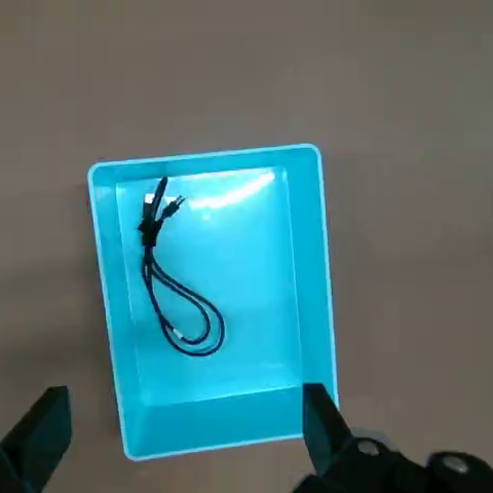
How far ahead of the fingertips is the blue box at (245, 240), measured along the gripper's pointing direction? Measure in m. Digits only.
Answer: 0.365
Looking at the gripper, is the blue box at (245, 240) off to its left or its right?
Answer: right
